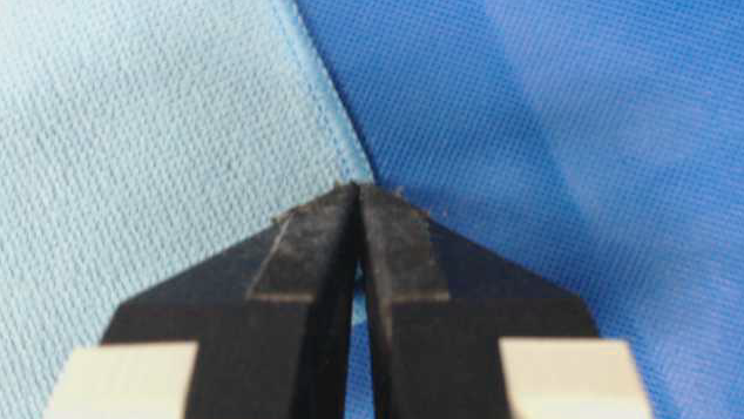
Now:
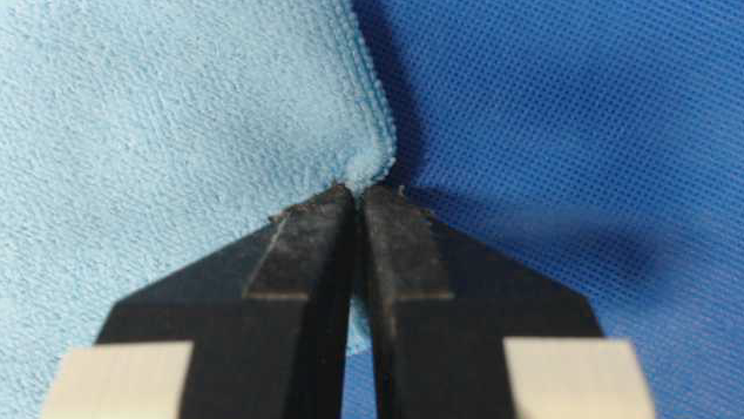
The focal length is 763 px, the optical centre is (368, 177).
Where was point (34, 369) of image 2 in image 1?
out of view
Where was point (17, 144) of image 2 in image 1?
out of view
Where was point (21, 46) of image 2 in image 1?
out of view
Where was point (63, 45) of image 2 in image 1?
out of view
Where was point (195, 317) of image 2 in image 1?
on the gripper
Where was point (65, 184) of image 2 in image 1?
out of view
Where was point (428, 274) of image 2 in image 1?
on the gripper
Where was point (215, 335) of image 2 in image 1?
on the gripper
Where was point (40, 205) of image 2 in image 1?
out of view
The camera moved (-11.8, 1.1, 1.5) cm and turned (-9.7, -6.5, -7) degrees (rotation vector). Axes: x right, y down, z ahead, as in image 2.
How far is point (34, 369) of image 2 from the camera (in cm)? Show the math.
Same point in image 1: out of view, so can't triangulate
Estimated depth ≈ 15.6 cm
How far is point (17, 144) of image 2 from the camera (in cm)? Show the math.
Same point in image 1: out of view, so can't triangulate
Estimated depth ≈ 15.3 cm
